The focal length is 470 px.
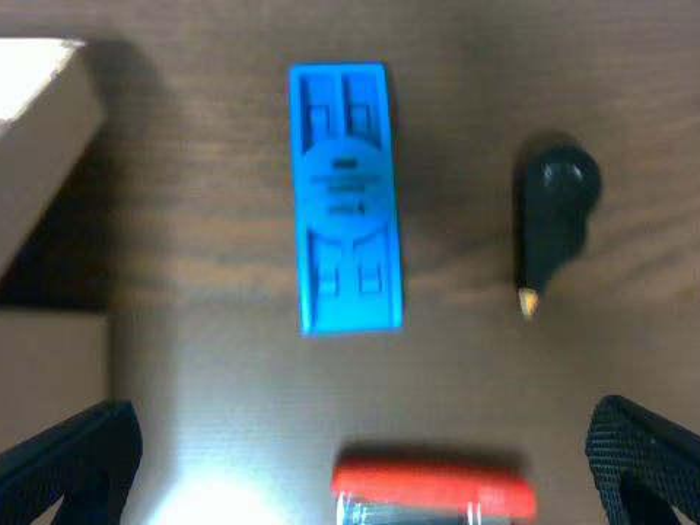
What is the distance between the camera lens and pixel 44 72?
0.225 m

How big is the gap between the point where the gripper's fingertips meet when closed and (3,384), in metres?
0.144

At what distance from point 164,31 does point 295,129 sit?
0.344ft

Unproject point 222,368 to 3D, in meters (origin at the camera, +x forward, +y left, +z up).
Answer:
(0.253, 0.068, -0.056)

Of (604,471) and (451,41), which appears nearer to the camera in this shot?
(604,471)

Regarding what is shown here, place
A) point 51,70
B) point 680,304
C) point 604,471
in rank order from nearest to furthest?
point 604,471
point 51,70
point 680,304

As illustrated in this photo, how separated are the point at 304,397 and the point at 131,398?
0.089 metres

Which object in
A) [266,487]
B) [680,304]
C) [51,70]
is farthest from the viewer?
[680,304]

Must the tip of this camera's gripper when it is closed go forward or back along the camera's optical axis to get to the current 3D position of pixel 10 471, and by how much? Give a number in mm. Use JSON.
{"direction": "back", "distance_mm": 30}

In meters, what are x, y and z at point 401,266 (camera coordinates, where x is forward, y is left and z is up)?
(0.266, -0.029, -0.002)

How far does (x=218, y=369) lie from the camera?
253 mm

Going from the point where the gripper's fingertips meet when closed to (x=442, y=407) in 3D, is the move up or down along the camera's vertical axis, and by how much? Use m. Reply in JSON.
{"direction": "down", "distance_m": 0.045}

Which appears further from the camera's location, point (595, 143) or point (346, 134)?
point (595, 143)

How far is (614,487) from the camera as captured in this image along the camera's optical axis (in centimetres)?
8.4

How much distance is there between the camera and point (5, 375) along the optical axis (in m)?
0.168

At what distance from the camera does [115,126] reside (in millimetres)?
264

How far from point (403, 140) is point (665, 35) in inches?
7.34

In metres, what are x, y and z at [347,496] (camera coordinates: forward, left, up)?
(0.235, 0.001, -0.116)

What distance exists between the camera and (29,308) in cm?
25.0

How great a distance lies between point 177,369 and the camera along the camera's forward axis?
0.252 metres

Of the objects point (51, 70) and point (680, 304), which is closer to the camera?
point (51, 70)

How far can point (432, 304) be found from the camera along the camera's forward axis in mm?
265

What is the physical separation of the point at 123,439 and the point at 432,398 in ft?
0.636

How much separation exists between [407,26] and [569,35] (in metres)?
0.102

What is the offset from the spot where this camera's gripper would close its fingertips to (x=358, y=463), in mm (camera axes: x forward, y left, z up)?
(154, -2, -71)

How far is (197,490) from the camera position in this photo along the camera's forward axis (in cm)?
24.6

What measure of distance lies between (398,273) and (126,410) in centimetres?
16.8
